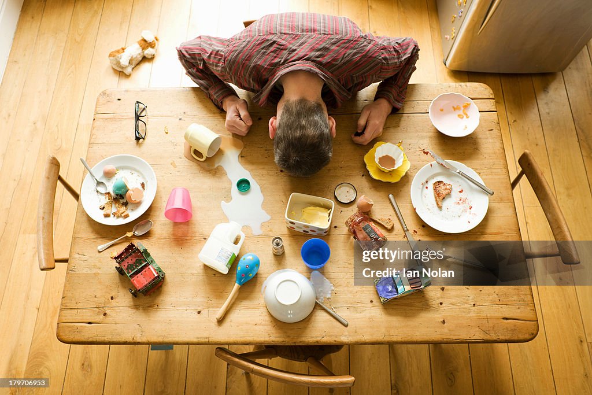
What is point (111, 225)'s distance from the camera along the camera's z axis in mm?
1258

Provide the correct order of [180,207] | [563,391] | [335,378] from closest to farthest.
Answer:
[335,378]
[180,207]
[563,391]

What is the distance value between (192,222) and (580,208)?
78.4 inches

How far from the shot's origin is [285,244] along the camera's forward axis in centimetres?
123

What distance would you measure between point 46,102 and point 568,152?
3.00m

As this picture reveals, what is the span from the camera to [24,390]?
5.71ft

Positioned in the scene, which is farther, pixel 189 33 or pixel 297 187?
pixel 189 33

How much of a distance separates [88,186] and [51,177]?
137mm

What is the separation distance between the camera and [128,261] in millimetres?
1171

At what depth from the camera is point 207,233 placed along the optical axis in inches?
49.1

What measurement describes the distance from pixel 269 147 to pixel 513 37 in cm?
158

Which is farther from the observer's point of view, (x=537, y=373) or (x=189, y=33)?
(x=189, y=33)

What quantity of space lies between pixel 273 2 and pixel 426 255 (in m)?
2.00

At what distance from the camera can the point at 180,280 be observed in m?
1.18

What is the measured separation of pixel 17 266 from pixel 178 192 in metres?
1.30

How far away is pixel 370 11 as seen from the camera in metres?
2.45

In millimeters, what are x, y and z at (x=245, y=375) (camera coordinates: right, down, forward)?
(-227, 805, 1734)

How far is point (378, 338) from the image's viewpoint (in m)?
1.10

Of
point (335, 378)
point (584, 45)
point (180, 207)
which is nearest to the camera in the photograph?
point (335, 378)

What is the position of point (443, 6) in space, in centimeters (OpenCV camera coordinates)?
(90, -116, 232)

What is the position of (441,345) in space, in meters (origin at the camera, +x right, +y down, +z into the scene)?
(0.67, 0.68, 1.77)

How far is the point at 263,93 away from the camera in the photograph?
133 centimetres

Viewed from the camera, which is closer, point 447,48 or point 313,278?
point 313,278
